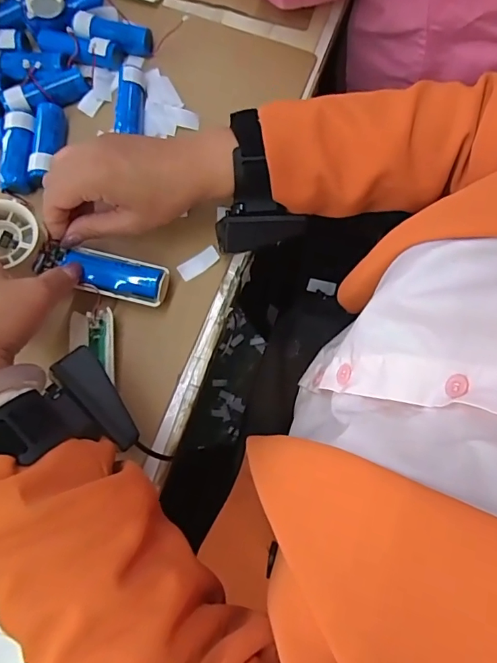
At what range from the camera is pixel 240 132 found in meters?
0.341

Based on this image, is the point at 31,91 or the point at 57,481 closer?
the point at 57,481

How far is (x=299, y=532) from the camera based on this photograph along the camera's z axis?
0.210 metres

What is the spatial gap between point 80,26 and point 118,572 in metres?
0.446

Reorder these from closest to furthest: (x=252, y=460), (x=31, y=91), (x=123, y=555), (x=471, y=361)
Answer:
(x=471, y=361) < (x=123, y=555) < (x=252, y=460) < (x=31, y=91)

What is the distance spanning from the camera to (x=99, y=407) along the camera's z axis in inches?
11.88

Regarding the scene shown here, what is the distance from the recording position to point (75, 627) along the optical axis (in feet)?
0.714

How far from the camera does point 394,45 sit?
0.402 meters

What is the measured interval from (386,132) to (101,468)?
0.934 ft

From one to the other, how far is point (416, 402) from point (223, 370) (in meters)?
0.884

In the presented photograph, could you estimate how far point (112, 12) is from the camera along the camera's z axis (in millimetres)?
429

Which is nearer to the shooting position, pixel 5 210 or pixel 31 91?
pixel 5 210

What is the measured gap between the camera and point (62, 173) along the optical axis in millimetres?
327

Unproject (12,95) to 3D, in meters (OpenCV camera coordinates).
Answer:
(-0.204, -0.205, 0.404)

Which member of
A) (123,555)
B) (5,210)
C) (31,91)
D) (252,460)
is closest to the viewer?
(123,555)

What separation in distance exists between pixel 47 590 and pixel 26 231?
249mm

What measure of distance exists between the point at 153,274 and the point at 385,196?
18.9cm

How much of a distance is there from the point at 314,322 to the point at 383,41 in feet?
0.889

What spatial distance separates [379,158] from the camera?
320mm

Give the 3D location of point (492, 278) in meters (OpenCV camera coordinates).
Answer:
(0.112, -0.025, 0.207)

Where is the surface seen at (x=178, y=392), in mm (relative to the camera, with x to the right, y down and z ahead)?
(-53, 46, 368)

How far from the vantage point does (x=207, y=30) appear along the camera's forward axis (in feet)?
1.438

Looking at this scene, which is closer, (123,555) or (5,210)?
(123,555)
